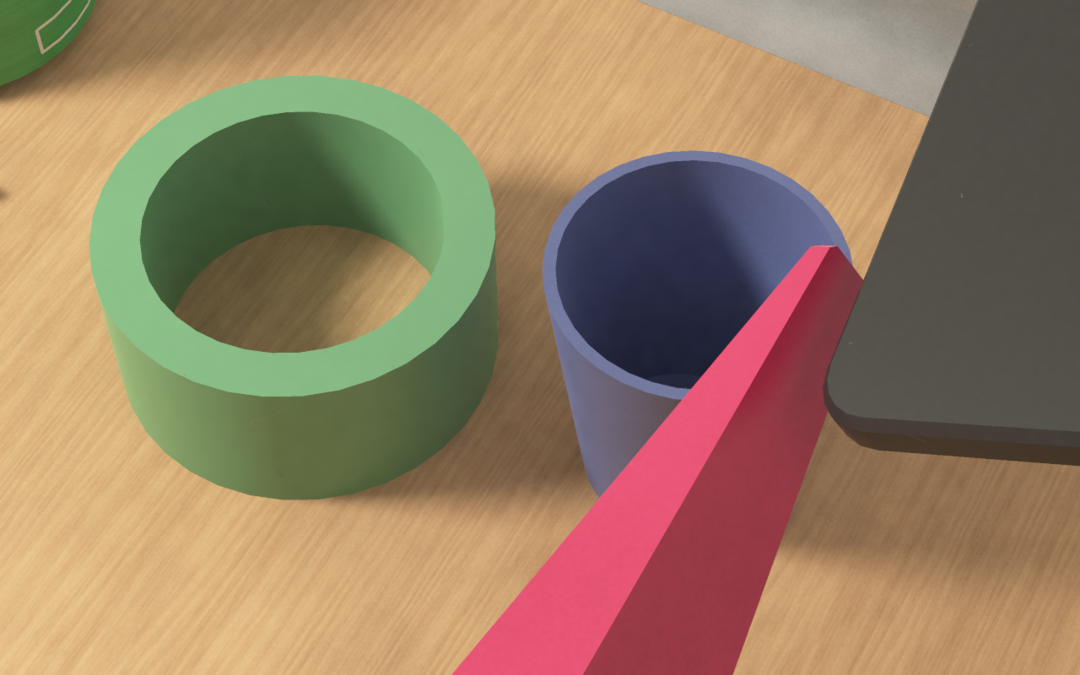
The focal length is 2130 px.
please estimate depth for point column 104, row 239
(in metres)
Roughly 0.53 m from the viewpoint.
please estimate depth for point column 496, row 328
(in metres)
Roughly 0.56 m from the viewpoint.
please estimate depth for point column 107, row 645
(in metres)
Roughly 0.52 m from the viewpoint.
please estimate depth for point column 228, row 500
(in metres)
Roughly 0.54 m from the viewpoint.
